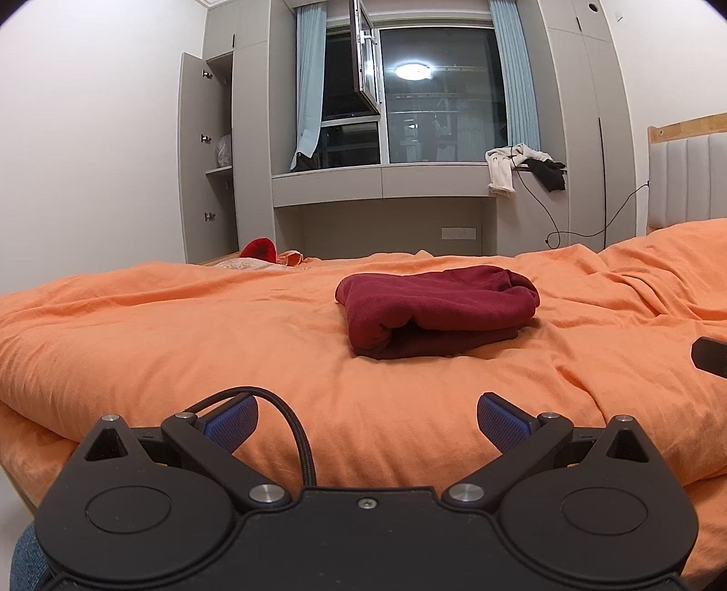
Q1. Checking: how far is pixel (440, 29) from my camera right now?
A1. 2.06 m

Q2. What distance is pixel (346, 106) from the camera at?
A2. 2.33 m

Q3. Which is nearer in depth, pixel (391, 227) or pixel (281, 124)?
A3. pixel (281, 124)

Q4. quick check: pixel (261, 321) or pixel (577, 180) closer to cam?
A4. pixel (261, 321)

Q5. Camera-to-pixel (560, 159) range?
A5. 1.68 m

